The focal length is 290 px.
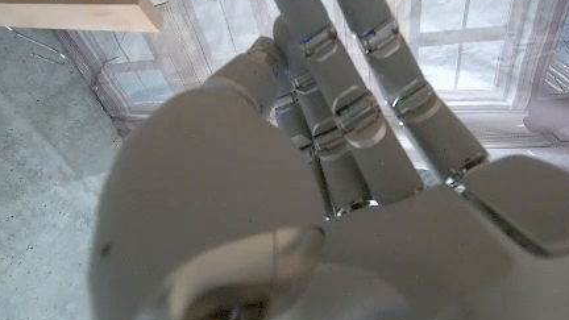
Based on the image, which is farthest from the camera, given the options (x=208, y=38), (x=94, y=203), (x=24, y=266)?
(x=94, y=203)

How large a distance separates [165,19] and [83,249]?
2.576 feet

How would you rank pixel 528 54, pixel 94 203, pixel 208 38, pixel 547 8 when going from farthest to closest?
pixel 94 203, pixel 208 38, pixel 528 54, pixel 547 8

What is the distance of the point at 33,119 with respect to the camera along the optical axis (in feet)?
2.980

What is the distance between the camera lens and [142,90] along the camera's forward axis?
967mm

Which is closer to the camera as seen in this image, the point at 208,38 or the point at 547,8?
the point at 547,8

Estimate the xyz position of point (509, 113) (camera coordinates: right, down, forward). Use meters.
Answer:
(0.558, -0.105, 0.684)

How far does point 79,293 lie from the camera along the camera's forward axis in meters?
1.068

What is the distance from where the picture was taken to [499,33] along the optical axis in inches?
22.74

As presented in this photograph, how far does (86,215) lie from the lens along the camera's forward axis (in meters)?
1.081

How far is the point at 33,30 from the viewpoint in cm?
89.6

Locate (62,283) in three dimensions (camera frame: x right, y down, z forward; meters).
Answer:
(-0.703, 0.359, 1.014)

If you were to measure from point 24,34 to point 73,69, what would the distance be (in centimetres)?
15.3

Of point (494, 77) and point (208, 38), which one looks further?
point (208, 38)

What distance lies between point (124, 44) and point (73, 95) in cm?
30.3

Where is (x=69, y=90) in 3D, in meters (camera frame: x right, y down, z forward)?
(-0.703, -0.214, 1.005)

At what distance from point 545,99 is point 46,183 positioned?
1382 millimetres

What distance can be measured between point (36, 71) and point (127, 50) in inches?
11.10

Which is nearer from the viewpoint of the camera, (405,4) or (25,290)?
(405,4)

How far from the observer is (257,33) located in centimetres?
73.0

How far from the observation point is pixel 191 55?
828mm

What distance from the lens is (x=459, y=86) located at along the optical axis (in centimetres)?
67.5

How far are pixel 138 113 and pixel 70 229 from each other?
40.7 cm
